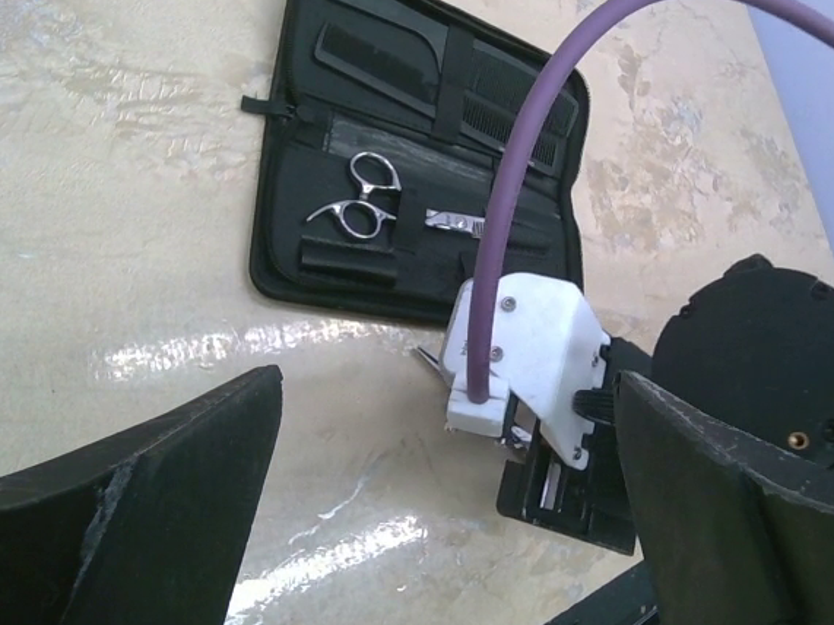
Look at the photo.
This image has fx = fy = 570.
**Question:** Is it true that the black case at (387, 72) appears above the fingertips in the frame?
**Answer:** yes

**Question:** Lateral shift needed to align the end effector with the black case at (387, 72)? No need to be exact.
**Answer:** left 4 cm

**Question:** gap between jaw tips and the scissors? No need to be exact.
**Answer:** 21 cm

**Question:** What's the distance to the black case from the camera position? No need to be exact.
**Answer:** 35 cm

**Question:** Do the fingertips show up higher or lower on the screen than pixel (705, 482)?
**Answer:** higher

